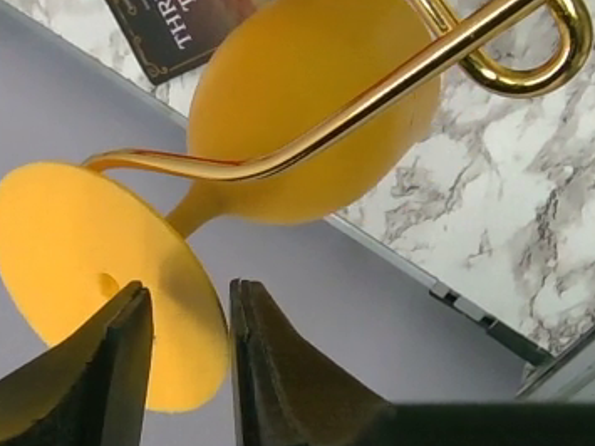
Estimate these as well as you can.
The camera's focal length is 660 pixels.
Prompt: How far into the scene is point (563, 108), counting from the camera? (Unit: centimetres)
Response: 36.8 cm from the camera.

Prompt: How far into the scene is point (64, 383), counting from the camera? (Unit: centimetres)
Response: 8.5 cm from the camera.

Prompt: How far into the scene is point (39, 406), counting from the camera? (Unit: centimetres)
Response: 7.6 cm from the camera.

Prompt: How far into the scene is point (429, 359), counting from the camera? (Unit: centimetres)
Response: 47.6 cm from the camera.

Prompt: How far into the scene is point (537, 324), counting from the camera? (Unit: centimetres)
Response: 45.0 cm from the camera.

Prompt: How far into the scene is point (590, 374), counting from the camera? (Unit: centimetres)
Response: 45.2 cm from the camera.

